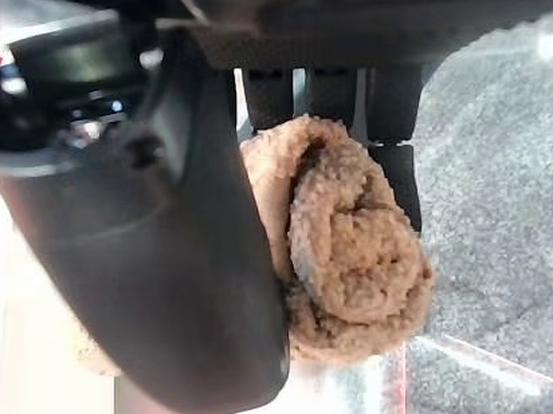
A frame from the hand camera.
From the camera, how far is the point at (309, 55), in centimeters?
7.2 centimeters
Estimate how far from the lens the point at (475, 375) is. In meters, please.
0.470 meters
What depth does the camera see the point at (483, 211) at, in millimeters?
479 millimeters
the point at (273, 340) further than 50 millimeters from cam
Yes
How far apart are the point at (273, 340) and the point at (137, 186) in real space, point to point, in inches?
2.1 inches
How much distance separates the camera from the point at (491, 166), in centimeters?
47.7 centimeters
